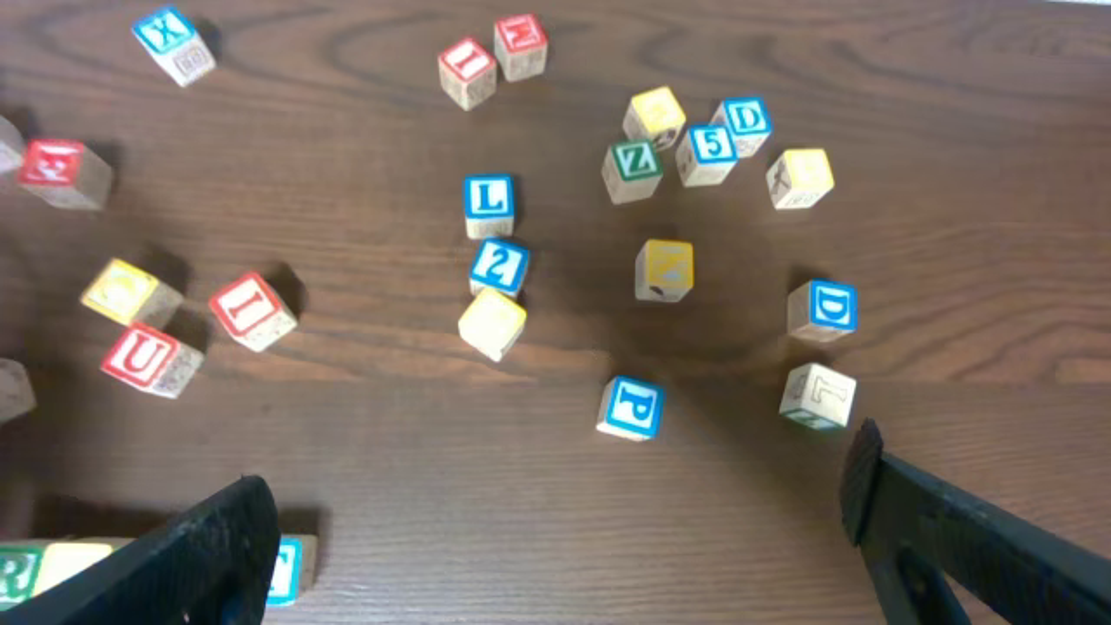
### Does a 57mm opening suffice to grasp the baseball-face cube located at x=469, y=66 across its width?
Yes

